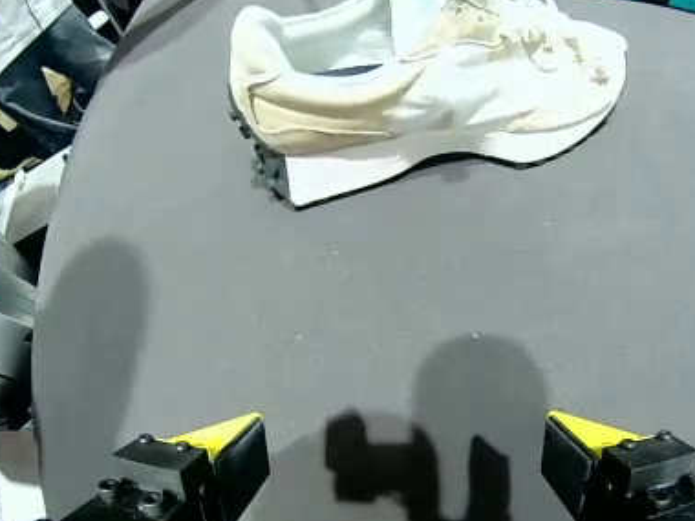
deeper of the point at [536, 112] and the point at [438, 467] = point at [536, 112]
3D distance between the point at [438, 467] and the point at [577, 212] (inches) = 7
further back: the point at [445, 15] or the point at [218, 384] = point at [218, 384]
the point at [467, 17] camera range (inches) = 6
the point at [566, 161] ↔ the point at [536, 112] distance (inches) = 2
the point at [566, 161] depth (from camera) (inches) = 9
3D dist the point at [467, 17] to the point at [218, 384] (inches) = 10
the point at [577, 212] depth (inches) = 9
